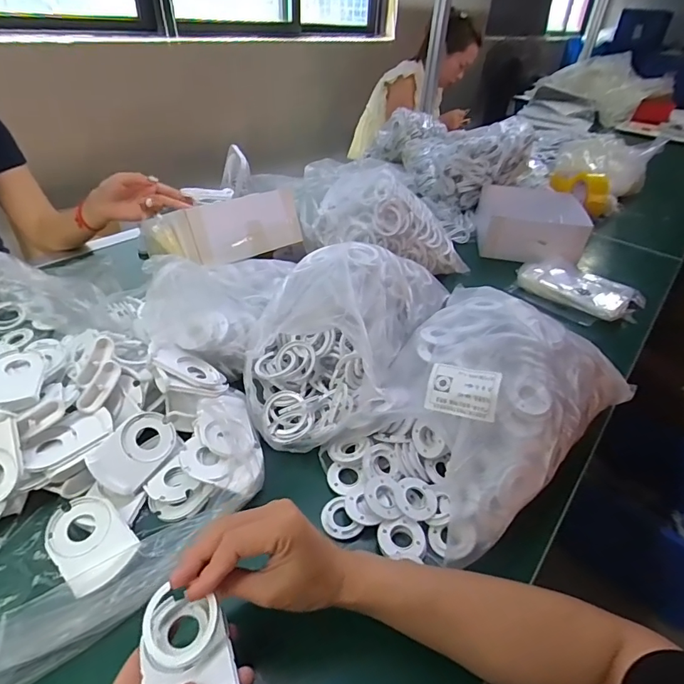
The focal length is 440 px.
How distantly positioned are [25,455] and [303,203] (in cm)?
54.8

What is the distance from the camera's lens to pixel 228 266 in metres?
0.671

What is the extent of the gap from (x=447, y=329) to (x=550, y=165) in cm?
121.1

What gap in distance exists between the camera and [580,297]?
73.4cm

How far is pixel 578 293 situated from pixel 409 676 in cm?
62.8

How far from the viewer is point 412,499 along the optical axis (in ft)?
1.518

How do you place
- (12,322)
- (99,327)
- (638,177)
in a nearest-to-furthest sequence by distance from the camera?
(99,327), (12,322), (638,177)

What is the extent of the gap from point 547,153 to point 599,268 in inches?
27.20

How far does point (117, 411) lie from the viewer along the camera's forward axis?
0.479 m

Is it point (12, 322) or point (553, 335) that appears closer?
point (553, 335)

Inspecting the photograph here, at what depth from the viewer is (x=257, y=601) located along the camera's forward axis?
31.1 centimetres

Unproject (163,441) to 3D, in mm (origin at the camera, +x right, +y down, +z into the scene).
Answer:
(-189, 106, 468)

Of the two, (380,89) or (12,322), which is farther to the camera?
(380,89)

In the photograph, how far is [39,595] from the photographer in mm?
364

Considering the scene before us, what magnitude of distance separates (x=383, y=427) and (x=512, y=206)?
919 mm

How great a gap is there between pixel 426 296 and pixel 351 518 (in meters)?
0.316

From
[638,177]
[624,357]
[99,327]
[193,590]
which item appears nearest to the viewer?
[193,590]

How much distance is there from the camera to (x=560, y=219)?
0.986 meters

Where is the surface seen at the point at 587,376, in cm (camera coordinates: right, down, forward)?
(27.6, 3.8, 49.4)

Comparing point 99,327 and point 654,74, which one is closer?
point 99,327

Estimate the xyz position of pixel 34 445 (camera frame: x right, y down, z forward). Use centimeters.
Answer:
(-30.8, 10.4, 44.1)

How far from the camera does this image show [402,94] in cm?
168.7

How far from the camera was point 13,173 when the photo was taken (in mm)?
834
